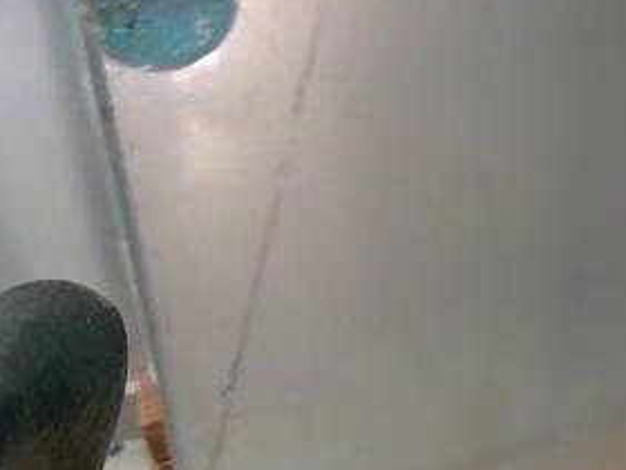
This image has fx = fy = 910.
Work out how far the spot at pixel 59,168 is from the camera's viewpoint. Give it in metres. 0.964 m
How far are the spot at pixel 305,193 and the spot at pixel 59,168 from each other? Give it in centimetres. 53.6 cm
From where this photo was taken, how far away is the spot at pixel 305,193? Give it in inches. 19.7 in
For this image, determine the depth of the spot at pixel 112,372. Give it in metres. 0.101 m
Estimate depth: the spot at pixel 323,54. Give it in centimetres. 46.7 cm
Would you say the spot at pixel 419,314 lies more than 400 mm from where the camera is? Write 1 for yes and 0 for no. 1
